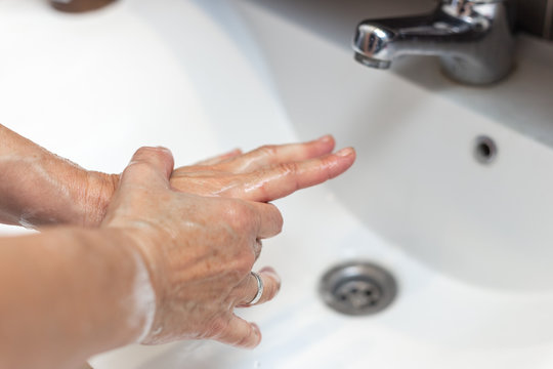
In actual size, the bigger of the silver ring and the metal drain strainer is the metal drain strainer.
Relative to the camera, the silver ring sits at a depth of 69.7 centimeters.
